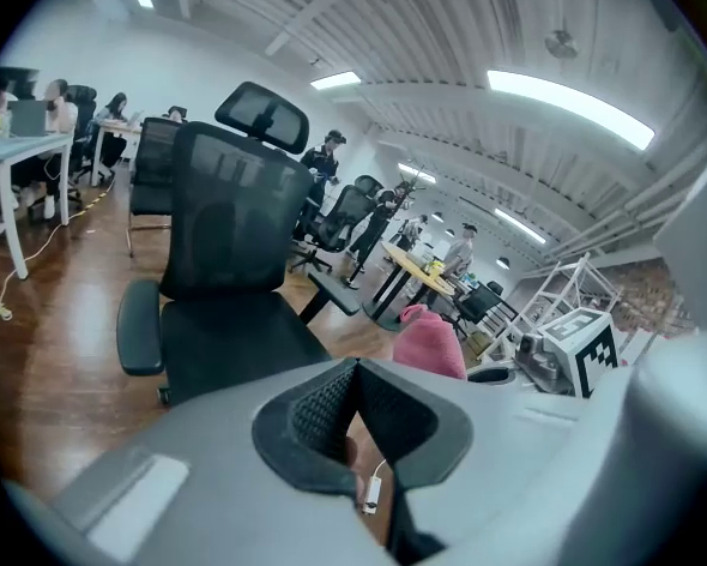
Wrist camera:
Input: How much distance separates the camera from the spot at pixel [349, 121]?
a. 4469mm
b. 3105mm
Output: b.
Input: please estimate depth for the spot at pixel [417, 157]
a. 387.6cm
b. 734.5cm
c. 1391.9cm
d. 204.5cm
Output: a.
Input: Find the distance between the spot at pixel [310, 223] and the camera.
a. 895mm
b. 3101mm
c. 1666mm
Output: c.
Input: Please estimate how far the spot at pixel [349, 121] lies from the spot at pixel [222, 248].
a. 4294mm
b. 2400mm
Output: a.
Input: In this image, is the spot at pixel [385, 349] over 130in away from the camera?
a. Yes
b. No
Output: b.
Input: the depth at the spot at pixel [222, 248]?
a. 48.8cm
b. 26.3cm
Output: a.
